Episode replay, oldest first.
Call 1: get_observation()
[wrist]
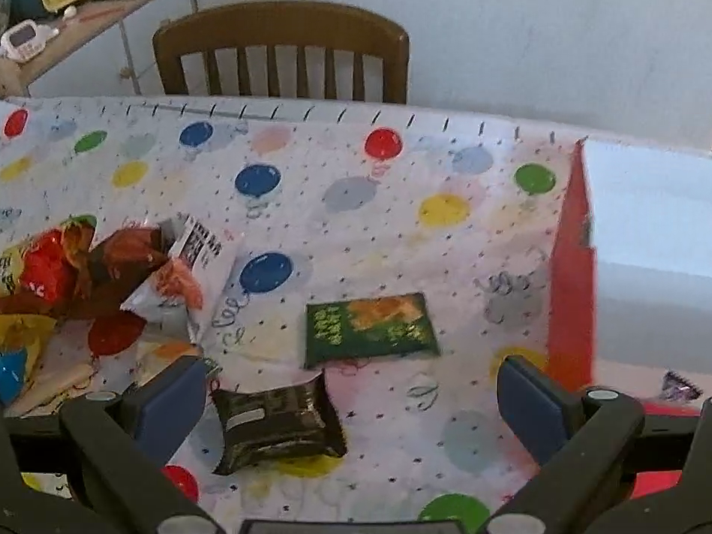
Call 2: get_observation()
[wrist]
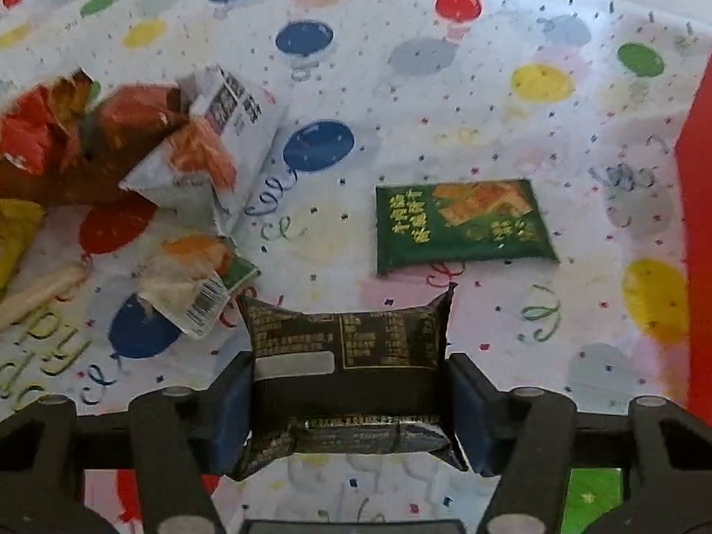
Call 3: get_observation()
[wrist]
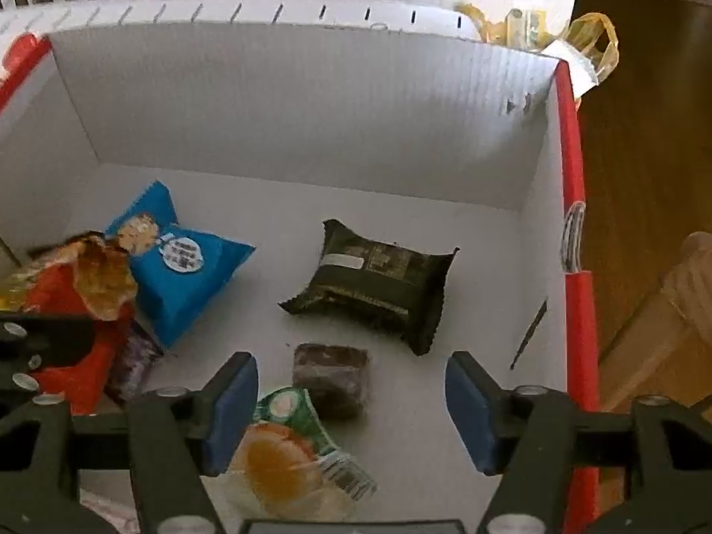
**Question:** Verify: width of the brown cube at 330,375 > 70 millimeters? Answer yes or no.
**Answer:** No.

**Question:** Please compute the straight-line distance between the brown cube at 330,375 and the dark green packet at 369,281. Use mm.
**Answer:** Approximately 49 millimeters.

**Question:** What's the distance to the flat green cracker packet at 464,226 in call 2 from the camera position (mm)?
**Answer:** It's 262 millimeters away.

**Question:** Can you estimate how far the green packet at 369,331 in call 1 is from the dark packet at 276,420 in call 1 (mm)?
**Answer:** Around 93 millimeters.

